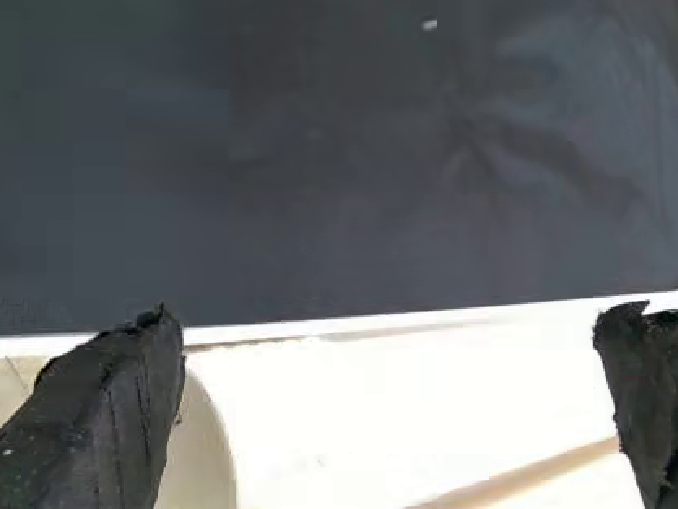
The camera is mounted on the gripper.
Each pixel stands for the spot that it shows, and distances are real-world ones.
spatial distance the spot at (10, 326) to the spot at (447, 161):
169mm
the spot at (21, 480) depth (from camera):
62mm
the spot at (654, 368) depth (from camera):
83mm
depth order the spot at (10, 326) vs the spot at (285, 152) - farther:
the spot at (285, 152)
